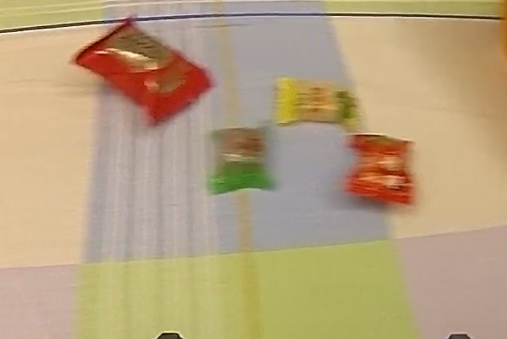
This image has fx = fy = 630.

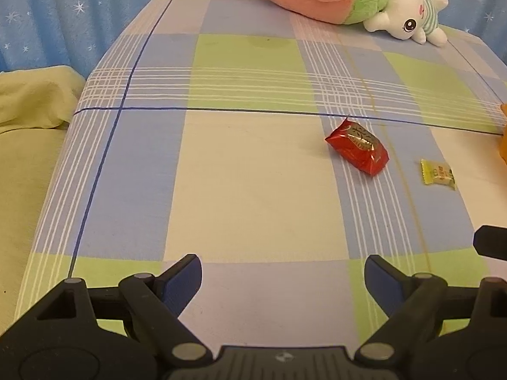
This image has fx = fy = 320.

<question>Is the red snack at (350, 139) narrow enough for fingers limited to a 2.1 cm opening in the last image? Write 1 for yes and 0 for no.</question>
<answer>0</answer>
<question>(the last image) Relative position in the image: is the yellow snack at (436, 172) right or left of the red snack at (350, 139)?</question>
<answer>right</answer>
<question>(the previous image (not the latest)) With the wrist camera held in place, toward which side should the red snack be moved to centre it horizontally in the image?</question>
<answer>right</answer>
